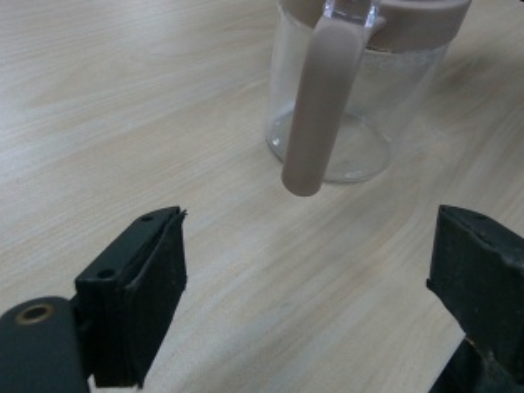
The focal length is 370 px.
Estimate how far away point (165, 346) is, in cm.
13.3
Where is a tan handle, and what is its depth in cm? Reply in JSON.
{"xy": [338, 42], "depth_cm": 11.8}
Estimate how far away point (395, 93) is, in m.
0.160
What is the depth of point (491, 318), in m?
0.074
